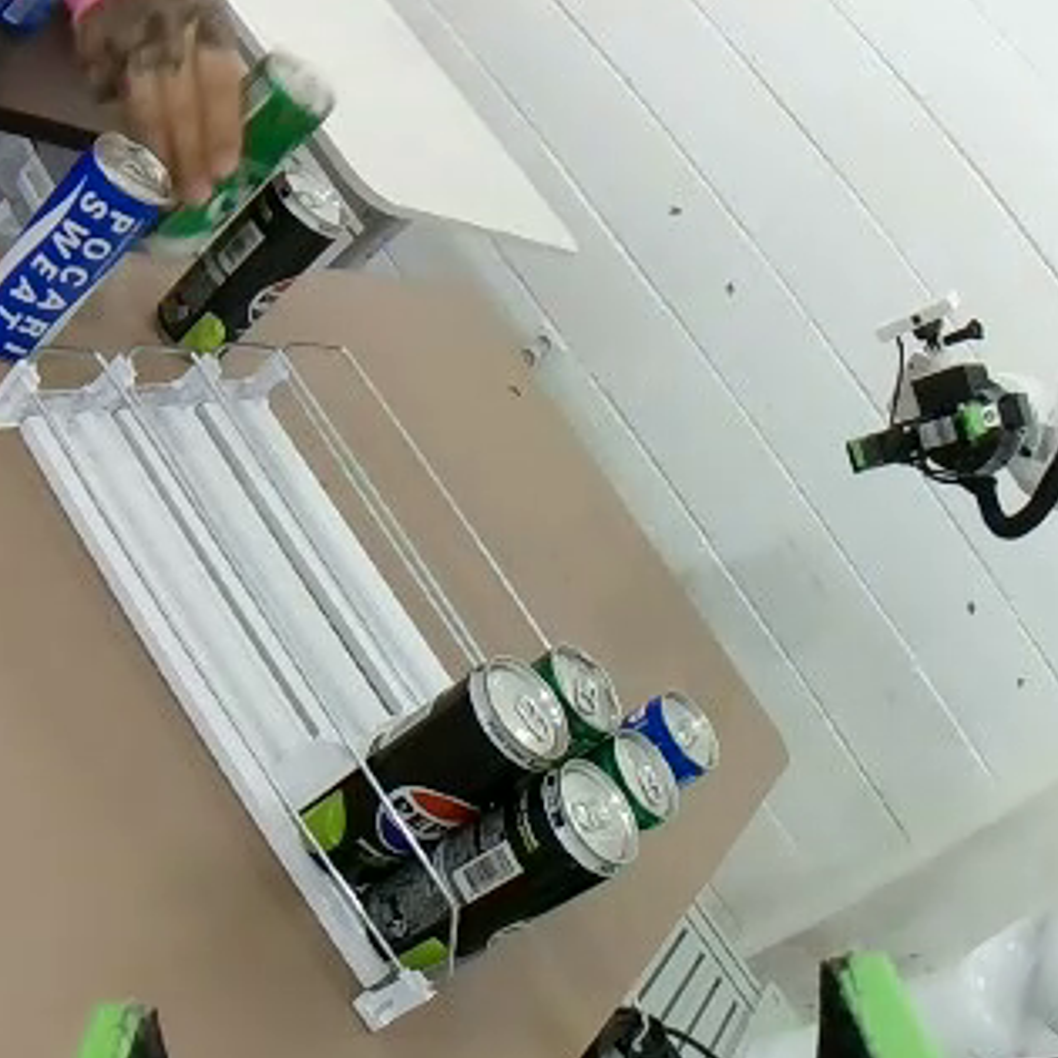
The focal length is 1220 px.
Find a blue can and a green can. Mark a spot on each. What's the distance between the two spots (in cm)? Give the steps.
Blue can: at (680, 730), depth ~ 67.0 cm
Green can: at (283, 92), depth ~ 65.5 cm
Offset in the image plane ~ 43.3 cm
Depth offset = 67.0 - 65.5 = 1.5 cm
Total distance = sqrt(offset in the image plane**2 + depth offset**2) = sqrt(43.3**2 + 1.5**2) = 43.3 cm
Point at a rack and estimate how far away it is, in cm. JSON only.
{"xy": [277, 629], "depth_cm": 66.8}
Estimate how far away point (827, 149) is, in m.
1.97
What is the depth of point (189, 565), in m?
0.64
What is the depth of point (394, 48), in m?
1.61
